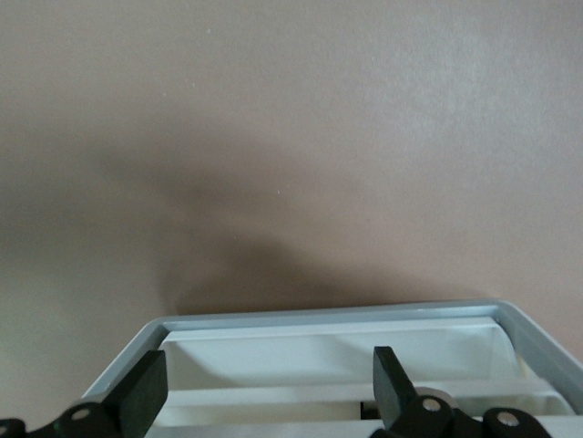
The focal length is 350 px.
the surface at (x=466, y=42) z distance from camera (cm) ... 21.8
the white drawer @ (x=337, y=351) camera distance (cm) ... 25.4
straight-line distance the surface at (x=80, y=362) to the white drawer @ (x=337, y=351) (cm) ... 23.9
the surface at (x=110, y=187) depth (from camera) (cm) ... 26.9
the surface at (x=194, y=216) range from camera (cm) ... 26.9
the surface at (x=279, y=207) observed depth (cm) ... 26.0
